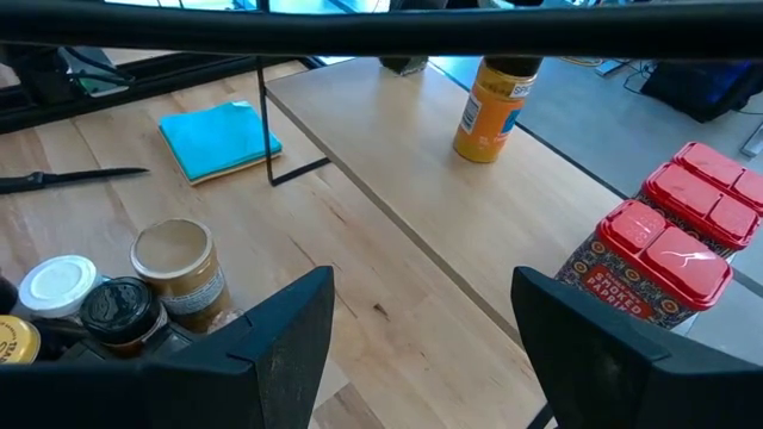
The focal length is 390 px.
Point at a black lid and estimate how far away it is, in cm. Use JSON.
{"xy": [121, 310], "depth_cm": 26.8}
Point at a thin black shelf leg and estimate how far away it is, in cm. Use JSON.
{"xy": [316, 165], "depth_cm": 54.4}
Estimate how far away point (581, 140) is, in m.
2.155
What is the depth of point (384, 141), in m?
0.368
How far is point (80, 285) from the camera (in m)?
0.273
